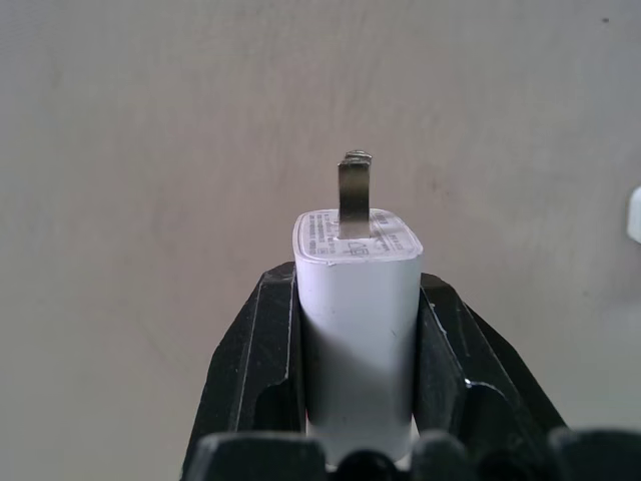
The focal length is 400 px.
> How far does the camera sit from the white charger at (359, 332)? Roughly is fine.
7 centimetres
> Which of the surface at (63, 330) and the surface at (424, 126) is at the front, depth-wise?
the surface at (424, 126)
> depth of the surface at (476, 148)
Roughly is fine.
13 centimetres
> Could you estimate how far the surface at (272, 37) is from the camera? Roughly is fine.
11 centimetres
